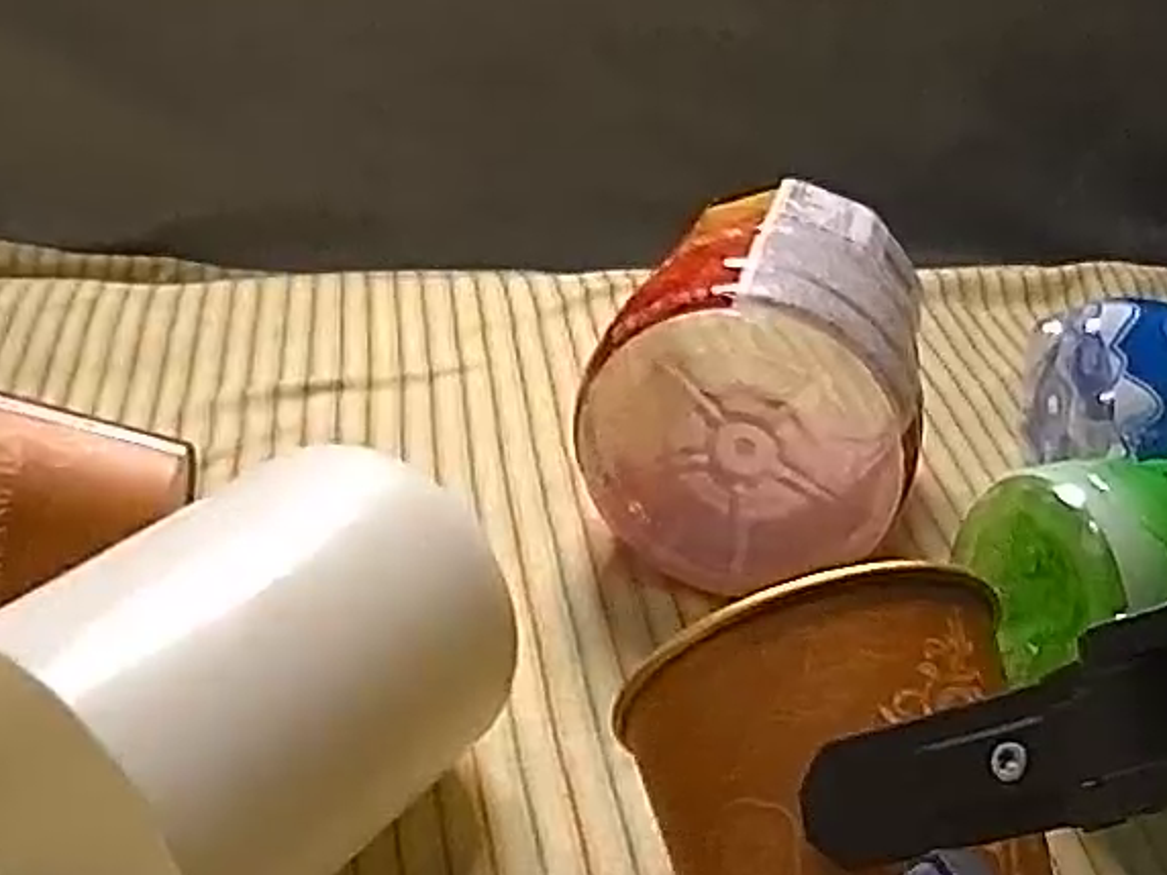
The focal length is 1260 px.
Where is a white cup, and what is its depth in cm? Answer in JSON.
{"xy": [192, 727], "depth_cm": 18.0}
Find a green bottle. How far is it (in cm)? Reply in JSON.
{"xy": [1086, 543], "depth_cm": 23.4}
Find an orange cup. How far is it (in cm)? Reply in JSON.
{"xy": [725, 718], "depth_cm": 18.4}
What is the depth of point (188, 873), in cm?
17.3
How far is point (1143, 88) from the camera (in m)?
0.480
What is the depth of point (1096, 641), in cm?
10.6
